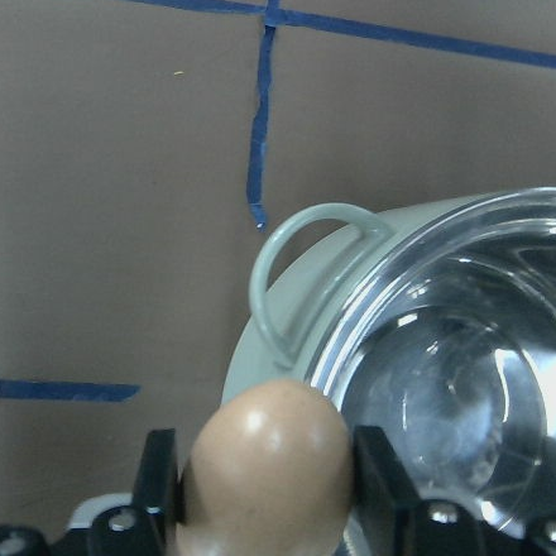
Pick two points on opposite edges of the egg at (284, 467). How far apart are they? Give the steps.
Physical span ≈ 4.3 cm
Endpoints: (185, 467), (351, 467)
Apparent span = 351 − 185 = 166 px
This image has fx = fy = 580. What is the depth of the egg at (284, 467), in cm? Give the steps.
Distance = focal length × physical span ÷ apparent span = 580 × 4.3 ÷ 166 = 15.0 cm
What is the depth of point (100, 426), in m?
0.33
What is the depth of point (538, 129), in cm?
40.9
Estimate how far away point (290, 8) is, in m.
0.37
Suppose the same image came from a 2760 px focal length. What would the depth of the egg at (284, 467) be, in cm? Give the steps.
Distance = focal length × physical span ÷ apparent span = 2760 × 4.3 ÷ 166 = 71.5 cm
